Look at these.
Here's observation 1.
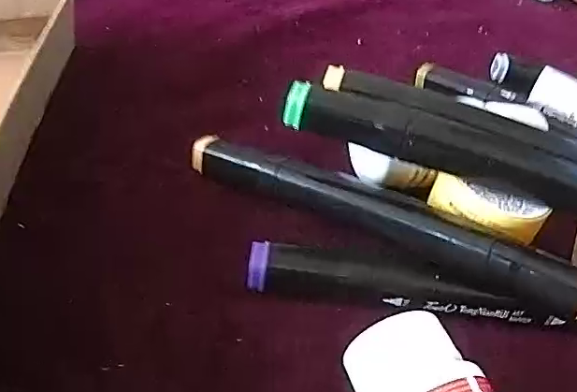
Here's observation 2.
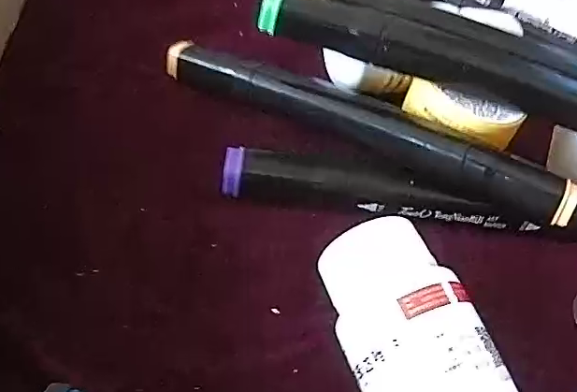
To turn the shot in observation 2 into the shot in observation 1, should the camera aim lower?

No.

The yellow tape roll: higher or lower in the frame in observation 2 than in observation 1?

Higher.

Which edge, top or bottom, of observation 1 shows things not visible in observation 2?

Top.

